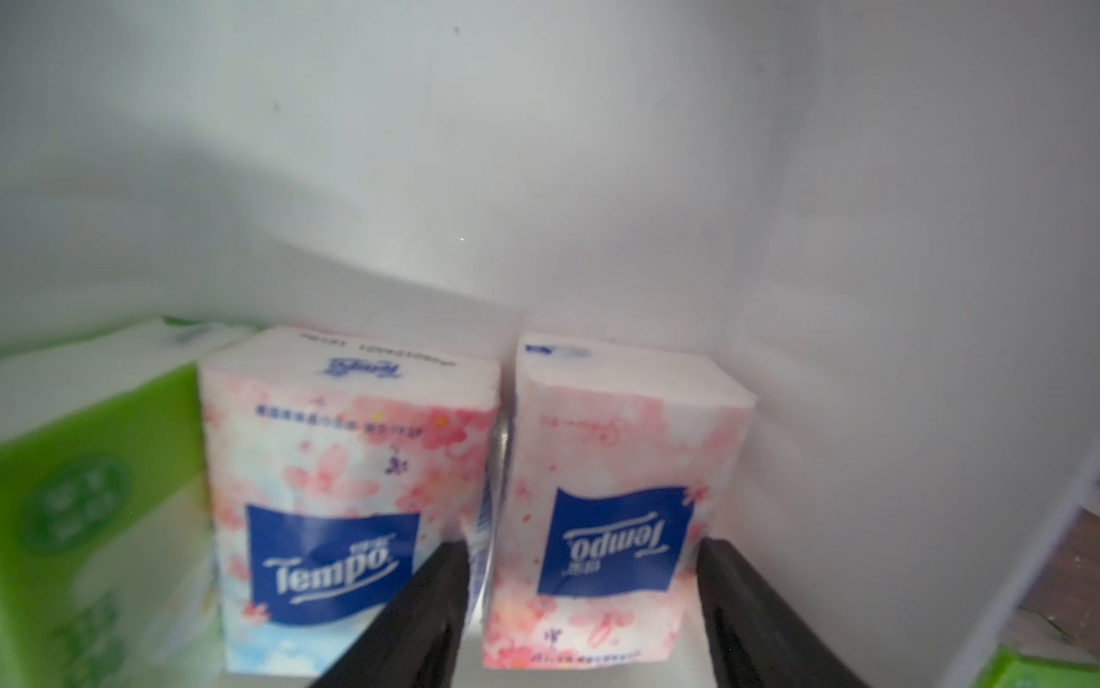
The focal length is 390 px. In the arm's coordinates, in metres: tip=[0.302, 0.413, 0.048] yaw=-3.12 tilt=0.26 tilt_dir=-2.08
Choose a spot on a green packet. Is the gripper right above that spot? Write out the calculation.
Green packet: at (109, 598)
Going straight down, the gripper lands at: (580, 569)
Gap right in the picture ≈ -0.088 m
Gap up in the picture ≈ 0.015 m, ignoring height (the point only appears below the landing spot because of the viewpoint)
Picture right, in the arm's axes = (cos(yaw), sin(yaw)) = (cos(-3.12), sin(-3.12)) = (-1.000, -0.022)
Picture up, in the arm's axes = (-sin(yaw), cos(yaw)) = (0.022, -1.000)
Move = gap right × picture right + gap up × picture up = -0.088 × (-1.000, -0.022) + 0.015 × (0.022, -1.000) = (0.088, -0.013) m
Goal = tip + move = (0.302, 0.413) + (0.088, -0.013) = (0.390, 0.400) m
Length of the move = √(0.088² + (-0.013)²) = 0.089 m
Lined up (within 0.02 m)? 0.089 ≥ 0.02, so no
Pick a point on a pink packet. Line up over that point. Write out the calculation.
Pink packet: at (632, 421)
Going straight down, the gripper lands at: (580, 569)
Gap right in the picture ≈ 0.010 m
Gap up in the picture ≈ 0.037 m
Picture right, in the arm's axes = (cos(yaw), sin(yaw)) = (cos(-3.12), sin(-3.12)) = (-1.000, -0.022)
Picture up, in the arm's axes = (-sin(yaw), cos(yaw)) = (0.022, -1.000)
Move = gap right × picture right + gap up × picture up = 0.010 × (-1.000, -0.022) + 0.037 × (0.022, -1.000) = (-0.009, -0.037) m
Goal = tip + move = (0.302, 0.413) + (-0.009, -0.037) = (0.293, 0.376) m
Length of the move = √((-0.009)² + (-0.037)²) = 0.038 m
Lined up before the move (within 0.02 m)? 0.038 ≥ 0.02, so no
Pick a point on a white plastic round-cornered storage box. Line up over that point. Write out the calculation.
White plastic round-cornered storage box: at (788, 187)
Going straight down, the gripper lands at: (580, 569)
Gap right in the picture ≈ 0.055 m
Gap up in the picture ≈ 0.086 m
Picture right, in the arm's axes = (cos(yaw), sin(yaw)) = (cos(-3.12), sin(-3.12)) = (-1.000, -0.022)
Picture up, in the arm's axes = (-sin(yaw), cos(yaw)) = (0.022, -1.000)
Move = gap right × picture right + gap up × picture up = 0.055 × (-1.000, -0.022) + 0.086 × (0.022, -1.000) = (-0.053, -0.087) m
Goal = tip + move = (0.302, 0.413) + (-0.053, -0.087) = (0.249, 0.326) m
Length of the move = √((-0.053)² + (-0.087)²) = 0.102 m
Lined up before the move (within 0.02 m)? 0.102 ≥ 0.02, so no
